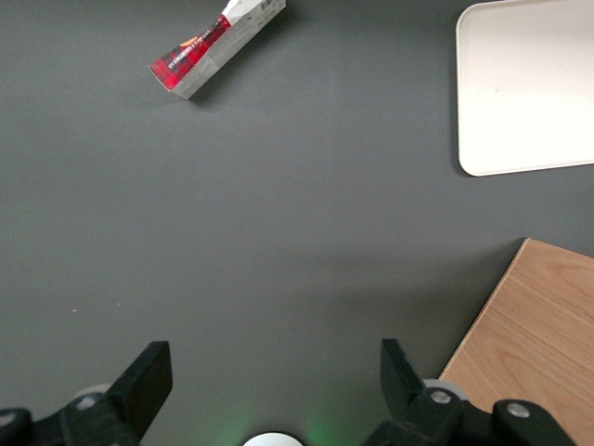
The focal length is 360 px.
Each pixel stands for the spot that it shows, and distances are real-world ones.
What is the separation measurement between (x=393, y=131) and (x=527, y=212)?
0.28m

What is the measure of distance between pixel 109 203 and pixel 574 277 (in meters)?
0.73

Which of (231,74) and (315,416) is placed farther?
(315,416)

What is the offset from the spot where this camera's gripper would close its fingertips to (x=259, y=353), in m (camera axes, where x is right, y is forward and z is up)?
(-0.064, 0.510, -0.183)

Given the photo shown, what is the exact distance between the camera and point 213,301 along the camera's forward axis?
2.136 feet

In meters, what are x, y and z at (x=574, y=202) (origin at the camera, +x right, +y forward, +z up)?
(0.480, 0.623, 0.045)

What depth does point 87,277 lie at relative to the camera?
638 millimetres

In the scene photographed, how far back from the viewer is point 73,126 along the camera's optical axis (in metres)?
0.59

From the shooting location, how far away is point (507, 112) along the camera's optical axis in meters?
0.59

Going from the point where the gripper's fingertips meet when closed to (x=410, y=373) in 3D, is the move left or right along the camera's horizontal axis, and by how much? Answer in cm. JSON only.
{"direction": "right", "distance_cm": 4.9}

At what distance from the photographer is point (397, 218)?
2.053 feet

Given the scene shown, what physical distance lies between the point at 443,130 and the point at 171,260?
1.694ft

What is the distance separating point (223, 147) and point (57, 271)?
37.3 cm

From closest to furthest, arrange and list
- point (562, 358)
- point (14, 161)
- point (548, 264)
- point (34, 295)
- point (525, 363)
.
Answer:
1. point (562, 358)
2. point (525, 363)
3. point (548, 264)
4. point (14, 161)
5. point (34, 295)

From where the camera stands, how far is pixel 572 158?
0.61m

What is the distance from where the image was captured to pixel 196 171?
60.5cm

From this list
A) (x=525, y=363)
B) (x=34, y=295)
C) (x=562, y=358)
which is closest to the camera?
(x=562, y=358)

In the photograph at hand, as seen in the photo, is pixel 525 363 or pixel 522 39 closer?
pixel 525 363

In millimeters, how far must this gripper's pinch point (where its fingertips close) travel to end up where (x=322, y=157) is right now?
474

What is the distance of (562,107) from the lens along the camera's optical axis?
59.2 cm

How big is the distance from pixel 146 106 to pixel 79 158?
0.14m

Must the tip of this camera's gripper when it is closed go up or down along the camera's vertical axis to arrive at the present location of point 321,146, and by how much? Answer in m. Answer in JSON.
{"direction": "up", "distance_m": 0.188}

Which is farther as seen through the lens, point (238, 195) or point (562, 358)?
point (238, 195)

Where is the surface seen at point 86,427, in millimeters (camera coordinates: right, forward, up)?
(-54, 91, -51)

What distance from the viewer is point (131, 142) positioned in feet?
1.95

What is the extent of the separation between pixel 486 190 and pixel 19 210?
804mm

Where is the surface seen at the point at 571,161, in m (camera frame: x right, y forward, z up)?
(0.462, 0.609, 0.113)
